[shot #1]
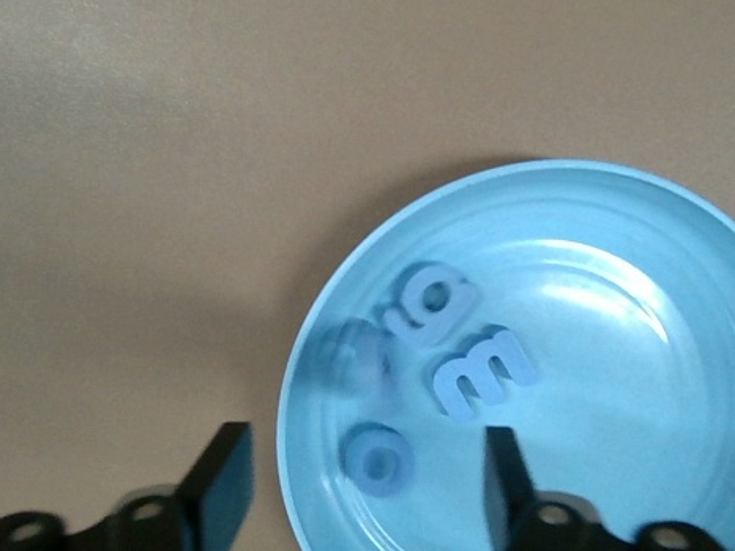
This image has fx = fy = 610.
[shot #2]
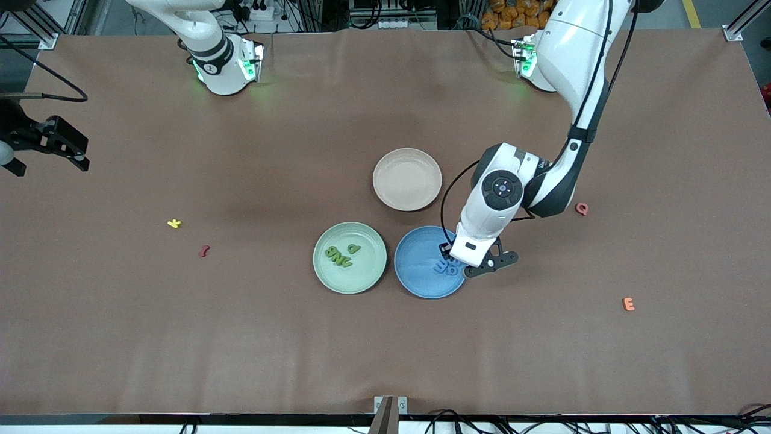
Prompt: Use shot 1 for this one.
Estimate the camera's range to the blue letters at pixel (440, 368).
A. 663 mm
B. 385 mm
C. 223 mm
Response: C.

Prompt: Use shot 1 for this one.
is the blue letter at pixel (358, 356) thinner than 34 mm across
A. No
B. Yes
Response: B.

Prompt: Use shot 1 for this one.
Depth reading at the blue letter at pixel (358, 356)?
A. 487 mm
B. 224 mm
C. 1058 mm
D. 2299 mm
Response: B.

